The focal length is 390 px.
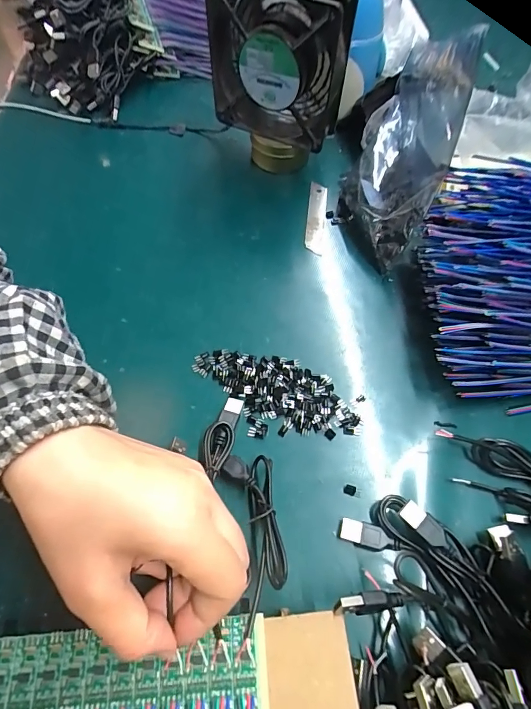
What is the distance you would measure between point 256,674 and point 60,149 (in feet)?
1.92

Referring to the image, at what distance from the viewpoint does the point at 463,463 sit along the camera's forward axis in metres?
0.28

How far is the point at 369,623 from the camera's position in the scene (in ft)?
0.81

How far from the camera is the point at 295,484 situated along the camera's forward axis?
0.27m

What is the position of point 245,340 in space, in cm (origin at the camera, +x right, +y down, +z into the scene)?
(-1.7, -1.2, 32.6)

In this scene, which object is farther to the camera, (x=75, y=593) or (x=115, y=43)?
(x=115, y=43)

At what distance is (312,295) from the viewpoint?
0.35m

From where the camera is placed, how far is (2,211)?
0.60m

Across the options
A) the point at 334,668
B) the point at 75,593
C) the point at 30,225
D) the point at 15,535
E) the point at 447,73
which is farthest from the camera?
the point at 30,225

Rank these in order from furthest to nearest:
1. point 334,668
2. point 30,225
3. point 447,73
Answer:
point 30,225 > point 447,73 > point 334,668

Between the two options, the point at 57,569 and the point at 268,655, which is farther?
the point at 268,655

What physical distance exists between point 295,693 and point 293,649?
1.8 centimetres

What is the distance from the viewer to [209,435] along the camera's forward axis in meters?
0.28

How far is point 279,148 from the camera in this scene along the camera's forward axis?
1.302 feet

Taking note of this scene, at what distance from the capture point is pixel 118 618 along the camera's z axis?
0.17 metres

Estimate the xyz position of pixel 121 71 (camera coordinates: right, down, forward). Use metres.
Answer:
(-0.164, -0.321, 0.447)

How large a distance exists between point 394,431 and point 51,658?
24.5 cm

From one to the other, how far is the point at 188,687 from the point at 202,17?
0.64 m

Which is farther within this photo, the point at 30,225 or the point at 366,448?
the point at 30,225

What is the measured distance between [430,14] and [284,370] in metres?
0.82

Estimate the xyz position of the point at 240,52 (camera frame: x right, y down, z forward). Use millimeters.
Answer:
(-21, -255, 332)

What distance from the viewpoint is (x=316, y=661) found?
0.20m

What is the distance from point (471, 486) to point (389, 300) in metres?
0.16
